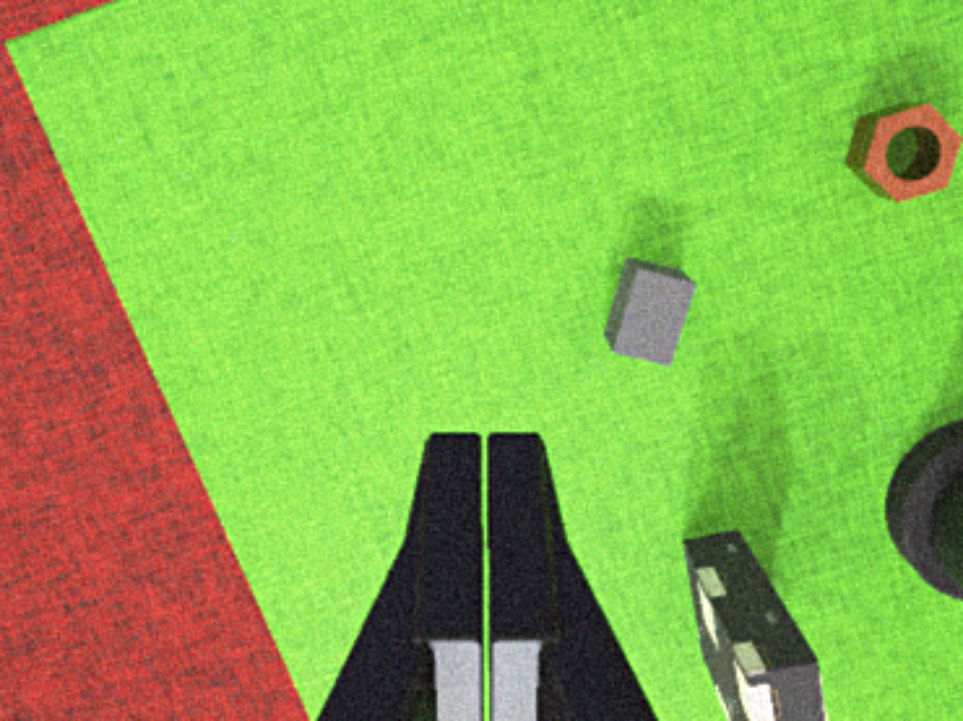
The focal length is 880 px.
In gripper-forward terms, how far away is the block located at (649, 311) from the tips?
approx. 214 millimeters
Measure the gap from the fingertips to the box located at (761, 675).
approx. 250 millimeters
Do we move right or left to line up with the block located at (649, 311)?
right
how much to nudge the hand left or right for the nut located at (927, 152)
201 millimeters to the right
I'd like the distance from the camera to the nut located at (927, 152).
approx. 396 millimeters
